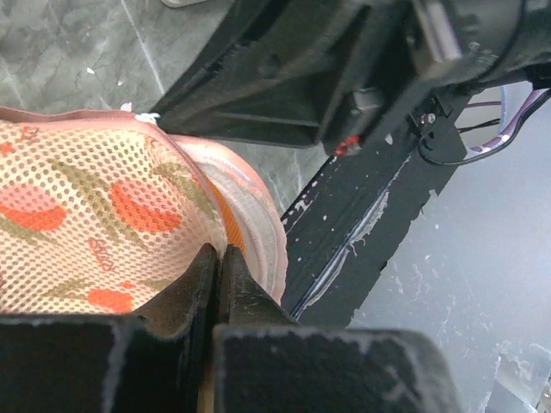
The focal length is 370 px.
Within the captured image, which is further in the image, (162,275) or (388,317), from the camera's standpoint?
(388,317)

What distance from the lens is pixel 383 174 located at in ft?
1.134

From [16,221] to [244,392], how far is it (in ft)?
0.486

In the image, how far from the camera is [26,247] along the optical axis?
0.142 m

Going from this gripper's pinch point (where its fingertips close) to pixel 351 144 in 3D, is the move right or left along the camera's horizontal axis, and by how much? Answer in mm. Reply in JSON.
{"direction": "right", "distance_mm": 54}

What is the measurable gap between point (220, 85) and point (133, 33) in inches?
4.74

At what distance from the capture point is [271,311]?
0.268ft

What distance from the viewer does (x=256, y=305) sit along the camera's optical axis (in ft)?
0.280

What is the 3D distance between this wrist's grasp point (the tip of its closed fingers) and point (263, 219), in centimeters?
3.2

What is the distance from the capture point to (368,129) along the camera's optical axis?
154 millimetres

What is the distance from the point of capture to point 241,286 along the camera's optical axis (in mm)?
97

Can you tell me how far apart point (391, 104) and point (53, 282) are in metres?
0.150

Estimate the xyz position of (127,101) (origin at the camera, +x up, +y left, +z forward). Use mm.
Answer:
(65, 91, 221)

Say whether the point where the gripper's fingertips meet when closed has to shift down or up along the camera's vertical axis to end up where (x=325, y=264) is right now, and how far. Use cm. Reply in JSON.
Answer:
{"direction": "down", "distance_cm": 3.0}

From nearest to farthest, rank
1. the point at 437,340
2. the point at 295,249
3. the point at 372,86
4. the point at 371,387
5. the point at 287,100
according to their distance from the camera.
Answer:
the point at 371,387
the point at 372,86
the point at 287,100
the point at 295,249
the point at 437,340

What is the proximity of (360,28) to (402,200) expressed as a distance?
10.86 inches

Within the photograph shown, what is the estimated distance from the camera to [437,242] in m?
0.392

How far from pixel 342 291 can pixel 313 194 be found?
88 millimetres

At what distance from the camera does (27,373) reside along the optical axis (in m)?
0.029

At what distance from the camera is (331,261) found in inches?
12.44

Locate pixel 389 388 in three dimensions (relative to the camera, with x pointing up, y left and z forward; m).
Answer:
(-0.015, -0.009, 0.032)

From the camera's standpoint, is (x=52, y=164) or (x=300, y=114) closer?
(x=52, y=164)

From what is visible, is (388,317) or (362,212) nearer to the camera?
(362,212)

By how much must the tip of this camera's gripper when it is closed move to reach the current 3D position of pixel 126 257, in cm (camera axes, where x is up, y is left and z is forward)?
(-0.3, 4.1, 0.1)

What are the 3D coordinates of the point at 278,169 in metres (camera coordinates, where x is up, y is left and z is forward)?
(0.029, -0.002, 0.286)

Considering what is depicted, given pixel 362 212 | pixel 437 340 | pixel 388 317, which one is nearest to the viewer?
pixel 362 212
